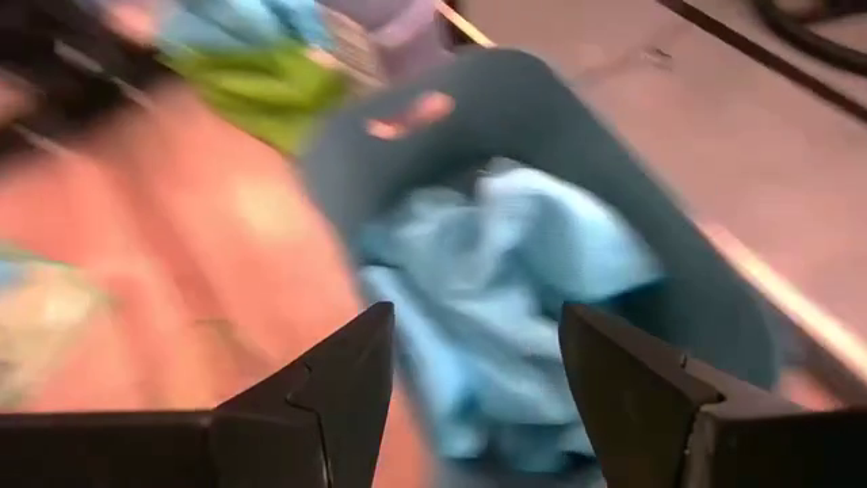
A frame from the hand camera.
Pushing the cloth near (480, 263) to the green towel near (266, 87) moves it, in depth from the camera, farther
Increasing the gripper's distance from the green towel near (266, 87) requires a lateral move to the right.
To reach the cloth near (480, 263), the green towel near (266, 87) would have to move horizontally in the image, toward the right.
